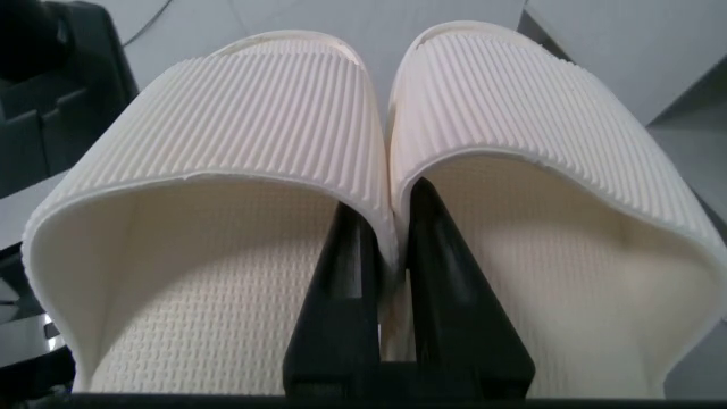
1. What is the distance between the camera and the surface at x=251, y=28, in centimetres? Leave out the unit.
81.3
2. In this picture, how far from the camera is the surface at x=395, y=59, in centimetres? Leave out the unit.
70.3
